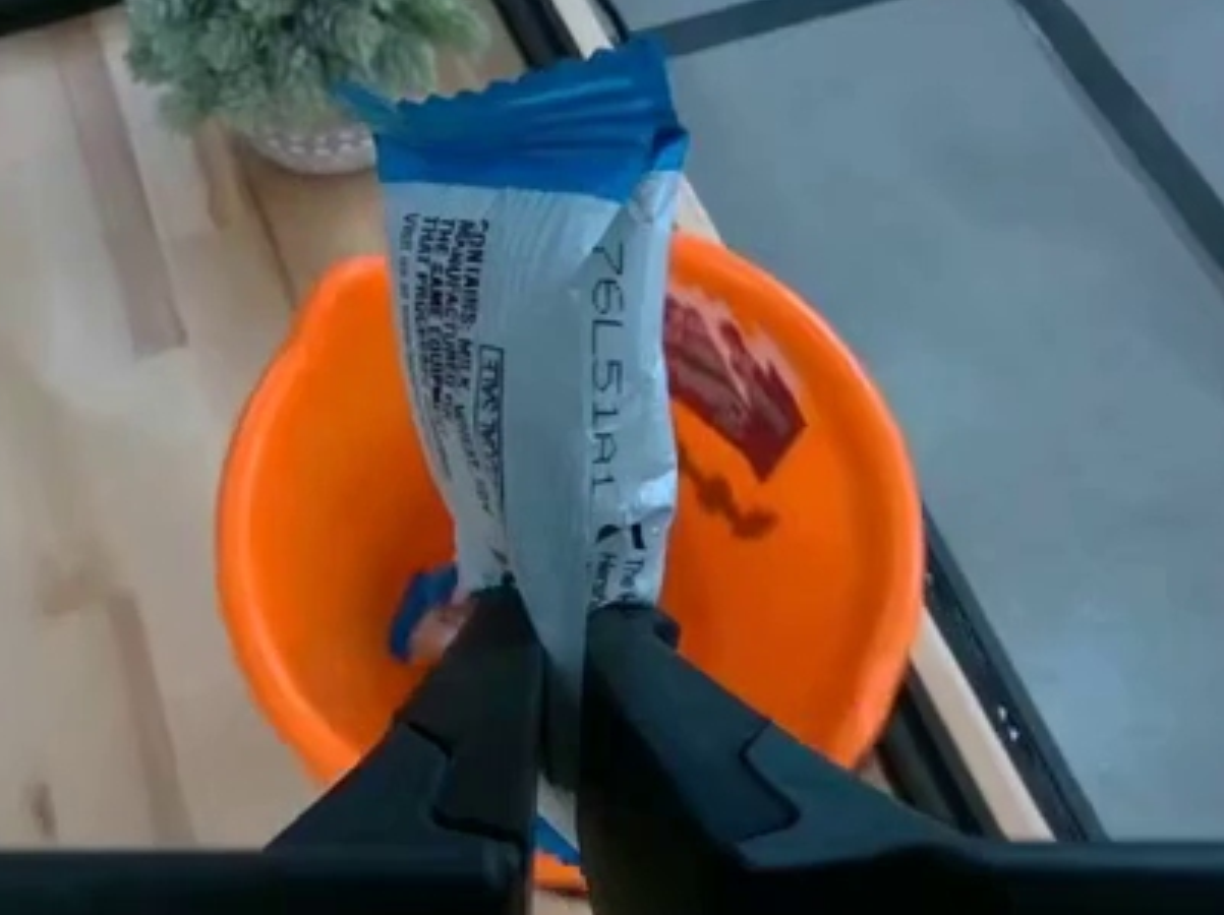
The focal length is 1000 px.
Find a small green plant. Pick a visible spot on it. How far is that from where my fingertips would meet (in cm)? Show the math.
Where the fingertips would meet: at (573, 650), depth ≈ 10.9 cm
Small green plant: at (270, 16), depth ≈ 34.7 cm
Ahead = object depth - fingertip depth = 34.7 - 10.9 = 23.8 cm
Right of the fingertips ≈ -8.3 cm
Down from the fingertips ≈ -18.1 cm
Straight-line distance = √(ahead² + right² + down²) = √(23.8² + (-8.3)² + (-18.1)²) = 31.0 cm
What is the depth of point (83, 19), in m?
0.49
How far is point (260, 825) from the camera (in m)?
0.34
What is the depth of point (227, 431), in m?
0.40
